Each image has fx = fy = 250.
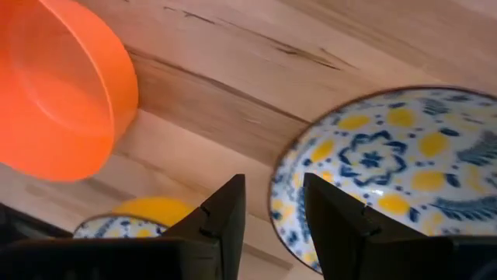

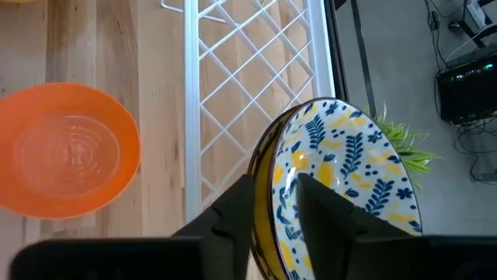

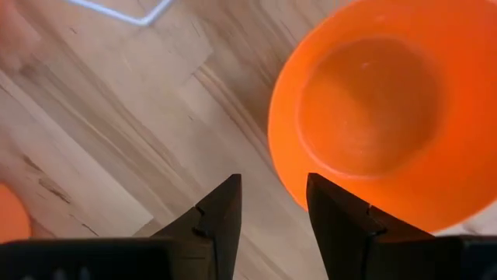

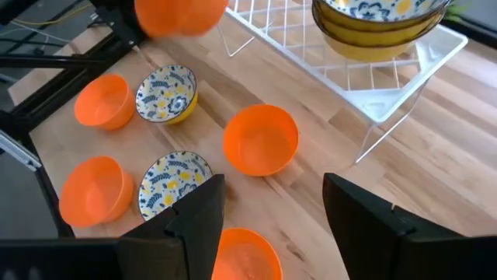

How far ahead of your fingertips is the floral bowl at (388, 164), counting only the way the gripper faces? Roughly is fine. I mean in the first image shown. about 5 centimetres
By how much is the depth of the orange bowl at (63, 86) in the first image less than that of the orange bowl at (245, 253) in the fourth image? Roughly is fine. 18 centimetres
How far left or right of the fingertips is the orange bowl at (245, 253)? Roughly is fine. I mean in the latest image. left 2 centimetres
